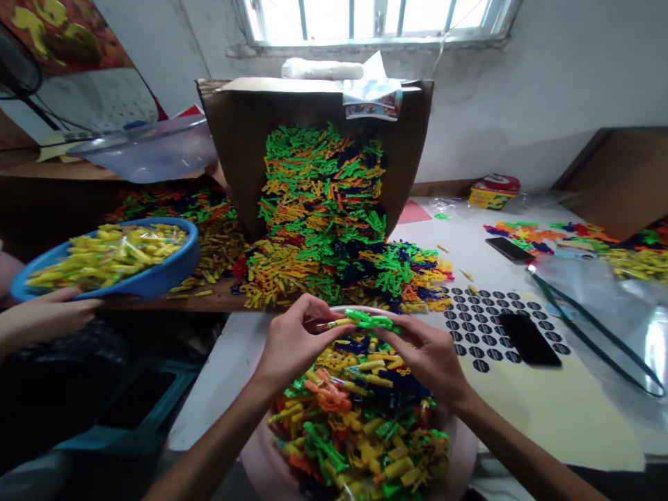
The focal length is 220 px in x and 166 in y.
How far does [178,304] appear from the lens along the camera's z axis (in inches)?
25.28

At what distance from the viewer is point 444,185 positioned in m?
1.123

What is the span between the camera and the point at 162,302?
64.3 cm

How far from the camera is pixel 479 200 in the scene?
105.2 cm

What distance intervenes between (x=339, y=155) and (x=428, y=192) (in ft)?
1.948

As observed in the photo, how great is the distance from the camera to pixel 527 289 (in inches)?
24.88

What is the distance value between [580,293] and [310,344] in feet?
2.594

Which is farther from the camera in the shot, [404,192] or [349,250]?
[349,250]

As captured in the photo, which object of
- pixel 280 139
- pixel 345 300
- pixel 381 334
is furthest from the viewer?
pixel 280 139

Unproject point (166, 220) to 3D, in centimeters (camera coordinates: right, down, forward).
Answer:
(-37.4, -9.1, 50.4)

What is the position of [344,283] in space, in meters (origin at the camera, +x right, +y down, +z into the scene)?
(0.030, 0.124, 0.615)

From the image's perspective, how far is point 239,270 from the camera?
67.8 cm

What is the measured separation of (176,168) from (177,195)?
0.338m

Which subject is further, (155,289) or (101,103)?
(101,103)

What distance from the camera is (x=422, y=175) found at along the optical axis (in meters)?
1.094

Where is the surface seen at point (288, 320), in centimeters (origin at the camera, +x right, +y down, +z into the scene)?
(-5.3, 10.8, 25.8)

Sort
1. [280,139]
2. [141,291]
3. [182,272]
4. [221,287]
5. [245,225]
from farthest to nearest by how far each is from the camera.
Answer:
[280,139] > [245,225] > [221,287] > [182,272] > [141,291]

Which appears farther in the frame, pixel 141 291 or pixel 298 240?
pixel 298 240

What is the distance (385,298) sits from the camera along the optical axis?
23.84 inches

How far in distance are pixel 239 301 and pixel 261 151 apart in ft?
2.216

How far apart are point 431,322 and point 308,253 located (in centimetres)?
42.2

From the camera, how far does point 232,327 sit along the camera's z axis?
57.4 centimetres

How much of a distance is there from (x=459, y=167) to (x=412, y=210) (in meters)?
0.334
